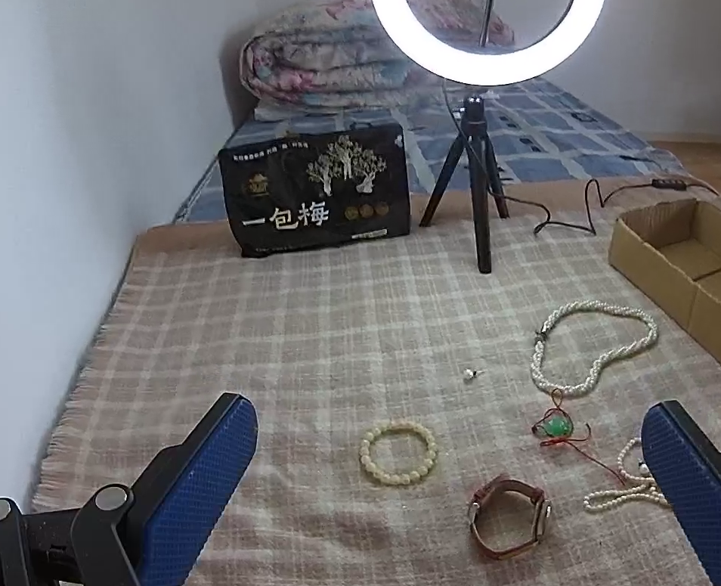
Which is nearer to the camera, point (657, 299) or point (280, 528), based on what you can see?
point (280, 528)

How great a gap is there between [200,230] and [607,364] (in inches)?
22.11

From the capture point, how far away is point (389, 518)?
11.91 inches

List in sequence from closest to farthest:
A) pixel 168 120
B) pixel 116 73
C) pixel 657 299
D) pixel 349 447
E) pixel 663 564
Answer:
pixel 663 564 < pixel 349 447 < pixel 657 299 < pixel 116 73 < pixel 168 120

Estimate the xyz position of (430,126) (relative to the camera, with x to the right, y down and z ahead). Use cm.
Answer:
(15.4, -38.5, 102.2)

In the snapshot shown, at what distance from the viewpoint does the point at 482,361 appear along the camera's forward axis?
414 mm

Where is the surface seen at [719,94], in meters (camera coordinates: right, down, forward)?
(1.620, -0.920, 1.531)

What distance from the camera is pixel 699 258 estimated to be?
0.479 metres

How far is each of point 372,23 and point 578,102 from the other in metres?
0.642

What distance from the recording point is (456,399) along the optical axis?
384 millimetres

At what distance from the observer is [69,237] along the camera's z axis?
47.0cm

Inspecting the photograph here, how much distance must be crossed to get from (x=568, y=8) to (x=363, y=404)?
456 millimetres

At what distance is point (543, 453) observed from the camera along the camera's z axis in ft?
1.066

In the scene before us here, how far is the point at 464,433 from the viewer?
0.354 meters

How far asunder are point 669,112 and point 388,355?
1.966 meters

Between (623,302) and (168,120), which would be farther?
(168,120)

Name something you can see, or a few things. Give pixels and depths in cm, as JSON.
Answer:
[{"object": "plaid blanket", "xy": [307, 336], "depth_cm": 47.1}]

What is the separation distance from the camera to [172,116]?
0.779m
